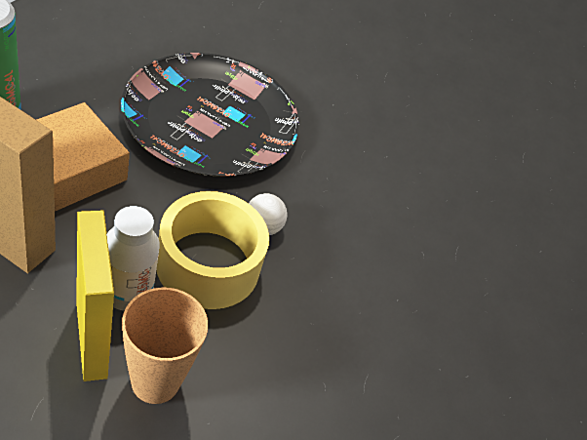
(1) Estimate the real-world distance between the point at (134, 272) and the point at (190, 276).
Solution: 5 centimetres.
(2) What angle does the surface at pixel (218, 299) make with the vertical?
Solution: 0°.
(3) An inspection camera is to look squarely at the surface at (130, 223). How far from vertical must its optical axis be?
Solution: 0°.
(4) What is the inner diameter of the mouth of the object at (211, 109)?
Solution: 18 centimetres.
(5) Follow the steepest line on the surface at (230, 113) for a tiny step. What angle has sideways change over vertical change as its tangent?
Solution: 90°.
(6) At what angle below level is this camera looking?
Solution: 48°.
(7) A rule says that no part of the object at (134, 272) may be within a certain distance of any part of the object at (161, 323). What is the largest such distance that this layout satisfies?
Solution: 4 centimetres.
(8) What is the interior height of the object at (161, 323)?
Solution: 9 centimetres.
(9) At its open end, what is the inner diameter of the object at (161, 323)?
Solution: 6 centimetres.
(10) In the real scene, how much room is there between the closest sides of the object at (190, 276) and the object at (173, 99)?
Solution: 5 centimetres.
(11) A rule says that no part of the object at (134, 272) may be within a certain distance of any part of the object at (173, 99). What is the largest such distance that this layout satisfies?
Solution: 12 centimetres.
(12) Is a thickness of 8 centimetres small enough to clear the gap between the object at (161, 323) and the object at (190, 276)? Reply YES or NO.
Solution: NO.
